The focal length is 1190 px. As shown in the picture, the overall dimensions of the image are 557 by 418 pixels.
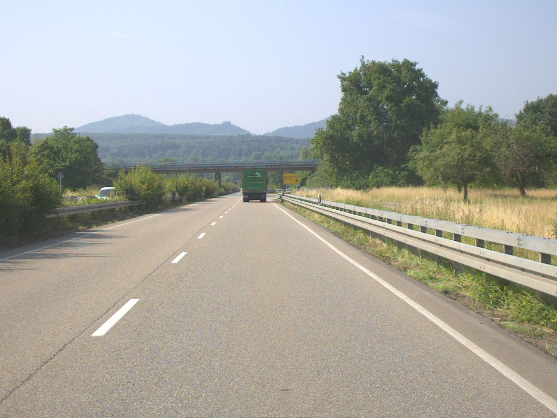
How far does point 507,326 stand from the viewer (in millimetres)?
13578

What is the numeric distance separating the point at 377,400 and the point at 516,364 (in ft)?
7.19

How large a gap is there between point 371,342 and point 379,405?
11.5 feet

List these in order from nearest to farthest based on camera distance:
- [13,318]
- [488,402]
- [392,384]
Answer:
[488,402] < [392,384] < [13,318]

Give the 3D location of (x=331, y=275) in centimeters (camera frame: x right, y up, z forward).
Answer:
(90, -114, 2043)

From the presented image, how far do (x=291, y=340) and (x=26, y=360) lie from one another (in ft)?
9.26

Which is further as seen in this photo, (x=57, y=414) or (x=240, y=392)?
(x=240, y=392)

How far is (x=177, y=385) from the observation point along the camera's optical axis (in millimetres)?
9160

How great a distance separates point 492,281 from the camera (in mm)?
16023

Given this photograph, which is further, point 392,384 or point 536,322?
point 536,322

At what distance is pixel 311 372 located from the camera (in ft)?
32.3

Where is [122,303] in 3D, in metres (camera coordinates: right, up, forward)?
(-2.02, -1.21, 15.45)

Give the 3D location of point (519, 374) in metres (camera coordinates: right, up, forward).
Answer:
(1.98, -1.36, 9.86)

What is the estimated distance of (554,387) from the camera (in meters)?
9.29

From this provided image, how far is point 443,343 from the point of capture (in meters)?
11.8

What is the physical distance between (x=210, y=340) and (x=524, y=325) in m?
4.03

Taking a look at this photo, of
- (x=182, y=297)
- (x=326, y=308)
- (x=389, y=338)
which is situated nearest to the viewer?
(x=389, y=338)

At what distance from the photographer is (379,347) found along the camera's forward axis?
452 inches

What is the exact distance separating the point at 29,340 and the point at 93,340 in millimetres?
624

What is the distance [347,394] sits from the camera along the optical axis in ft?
29.3

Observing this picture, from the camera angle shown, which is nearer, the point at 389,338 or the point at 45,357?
the point at 45,357

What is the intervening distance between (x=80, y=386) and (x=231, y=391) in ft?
3.78

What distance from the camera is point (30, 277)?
63.8 ft
